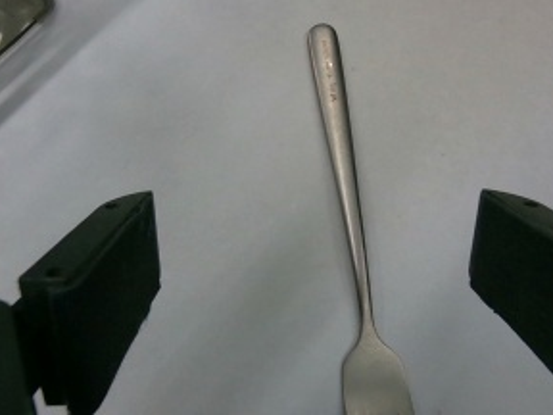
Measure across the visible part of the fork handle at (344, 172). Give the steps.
True size ≈ 12.8 cm
Edge pixels: (320, 26), (370, 327)
Apparent size = √((370 - 320)² + (327 - 26)²) = 305 px
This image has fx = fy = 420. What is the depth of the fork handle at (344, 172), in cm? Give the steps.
Depth = focal length × true size / apparent size = 420 × 12.8 / 305 = 17.6 cm
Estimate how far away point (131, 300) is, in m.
0.083
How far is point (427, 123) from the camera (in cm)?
17.5
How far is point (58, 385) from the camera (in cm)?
6.5
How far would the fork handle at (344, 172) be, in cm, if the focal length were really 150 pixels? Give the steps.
Depth = focal length × true size / apparent size = 150 × 12.8 / 305 = 6.3 cm
